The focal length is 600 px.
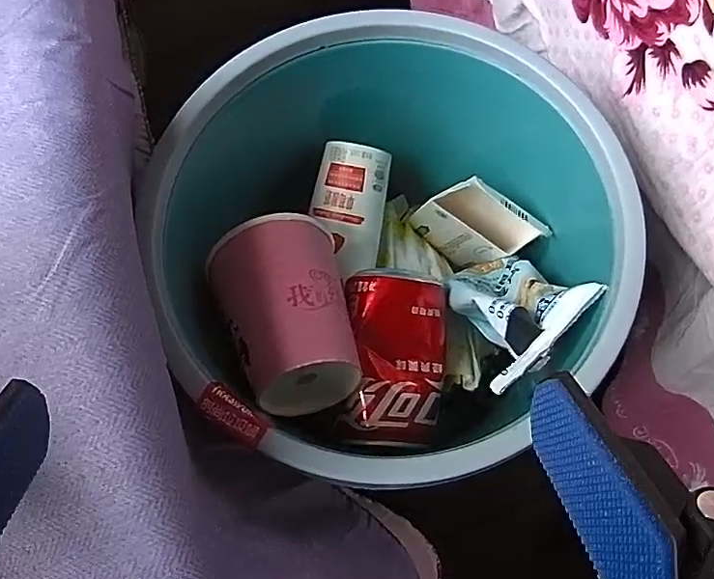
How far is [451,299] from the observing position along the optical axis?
33.5 centimetres

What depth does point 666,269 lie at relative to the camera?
38.2 centimetres

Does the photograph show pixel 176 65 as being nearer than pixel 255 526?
No

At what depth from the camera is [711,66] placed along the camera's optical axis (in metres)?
0.262

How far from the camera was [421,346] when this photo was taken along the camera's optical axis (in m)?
0.318

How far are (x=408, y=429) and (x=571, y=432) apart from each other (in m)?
0.217

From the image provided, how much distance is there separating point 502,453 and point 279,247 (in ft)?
0.495

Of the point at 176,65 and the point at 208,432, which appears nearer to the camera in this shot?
the point at 208,432

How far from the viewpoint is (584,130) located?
0.276 metres

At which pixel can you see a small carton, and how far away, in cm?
(477, 216), 35.5 cm

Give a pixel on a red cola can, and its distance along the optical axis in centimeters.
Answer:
(394, 357), 31.2 centimeters

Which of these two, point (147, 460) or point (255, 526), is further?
point (255, 526)

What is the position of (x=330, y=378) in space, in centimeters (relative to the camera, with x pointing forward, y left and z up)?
(28.4, 1.2, -4.3)

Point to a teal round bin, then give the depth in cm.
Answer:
(492,116), 32.6 cm

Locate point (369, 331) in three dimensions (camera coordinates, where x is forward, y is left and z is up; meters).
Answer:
(0.312, -0.007, -0.022)

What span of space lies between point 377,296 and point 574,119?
0.454ft

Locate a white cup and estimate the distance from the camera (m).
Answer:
[348,184], 0.354 m

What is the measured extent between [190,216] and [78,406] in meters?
0.147

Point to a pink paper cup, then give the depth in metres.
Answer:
(286, 311), 0.283 metres

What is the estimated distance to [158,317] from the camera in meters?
0.246

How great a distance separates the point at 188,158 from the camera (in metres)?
0.284

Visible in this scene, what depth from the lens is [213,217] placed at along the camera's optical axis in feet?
1.067
